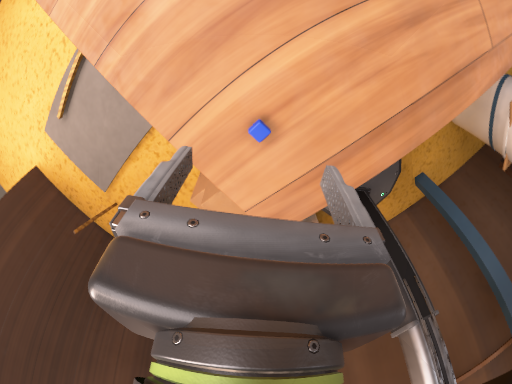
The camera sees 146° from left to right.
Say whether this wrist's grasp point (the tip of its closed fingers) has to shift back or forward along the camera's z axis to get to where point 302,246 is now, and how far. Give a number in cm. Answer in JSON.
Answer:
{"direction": "back", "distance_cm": 9.4}

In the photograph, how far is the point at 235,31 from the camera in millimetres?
148

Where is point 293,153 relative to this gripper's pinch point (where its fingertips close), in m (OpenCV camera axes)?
(0.042, -0.023, 0.067)

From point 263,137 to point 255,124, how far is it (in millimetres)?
16

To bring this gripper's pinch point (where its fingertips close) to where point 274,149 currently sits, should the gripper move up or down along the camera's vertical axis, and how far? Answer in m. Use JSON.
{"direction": "up", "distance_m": 0.027}

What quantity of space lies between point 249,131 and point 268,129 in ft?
0.07

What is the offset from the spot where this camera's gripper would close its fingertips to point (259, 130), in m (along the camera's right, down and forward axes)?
(0.001, -0.041, 0.037)

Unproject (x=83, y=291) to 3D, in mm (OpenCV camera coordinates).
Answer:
(-1249, 720, 939)

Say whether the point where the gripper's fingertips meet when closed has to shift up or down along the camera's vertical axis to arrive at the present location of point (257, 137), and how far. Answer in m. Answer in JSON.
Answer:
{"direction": "up", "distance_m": 0.035}

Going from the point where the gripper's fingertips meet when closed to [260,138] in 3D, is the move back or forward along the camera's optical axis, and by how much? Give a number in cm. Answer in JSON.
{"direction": "forward", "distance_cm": 4.3}

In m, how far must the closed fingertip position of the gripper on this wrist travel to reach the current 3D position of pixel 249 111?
0.07

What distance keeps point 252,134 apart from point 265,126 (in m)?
0.02

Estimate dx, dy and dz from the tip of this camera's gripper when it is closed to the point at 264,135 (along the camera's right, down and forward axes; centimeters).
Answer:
(0.7, -3.7, 4.1)

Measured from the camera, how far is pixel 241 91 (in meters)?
0.19

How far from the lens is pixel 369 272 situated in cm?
6.0

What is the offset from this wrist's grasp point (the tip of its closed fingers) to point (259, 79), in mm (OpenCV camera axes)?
(1, -90, 16)

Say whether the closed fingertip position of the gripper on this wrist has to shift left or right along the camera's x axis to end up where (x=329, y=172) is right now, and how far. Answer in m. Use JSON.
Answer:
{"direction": "right", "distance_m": 0.056}

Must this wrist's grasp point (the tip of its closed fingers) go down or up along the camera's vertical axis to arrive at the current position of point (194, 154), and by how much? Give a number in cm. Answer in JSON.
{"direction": "up", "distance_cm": 2.2}

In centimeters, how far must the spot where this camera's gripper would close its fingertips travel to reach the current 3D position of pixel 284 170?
8.7

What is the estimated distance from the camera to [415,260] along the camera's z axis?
3.455ft
